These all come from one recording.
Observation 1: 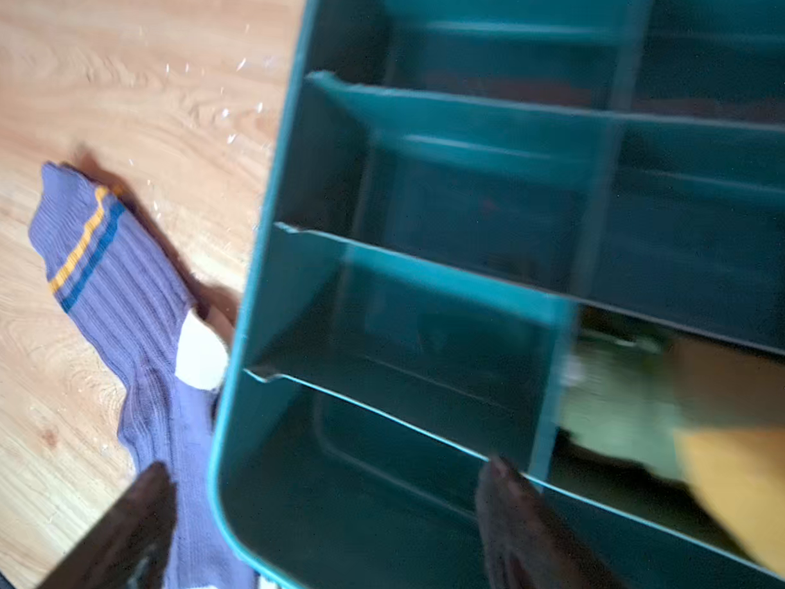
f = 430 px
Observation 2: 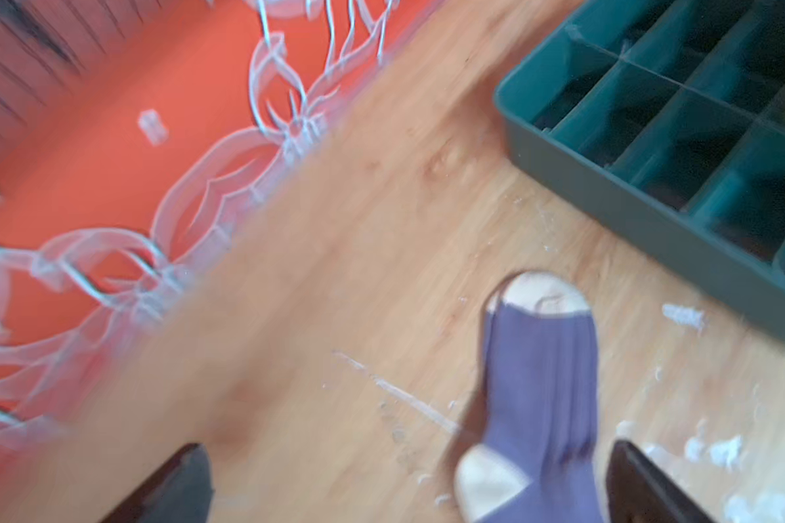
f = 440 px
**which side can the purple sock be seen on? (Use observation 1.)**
left

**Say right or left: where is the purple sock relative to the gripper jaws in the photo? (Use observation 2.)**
right

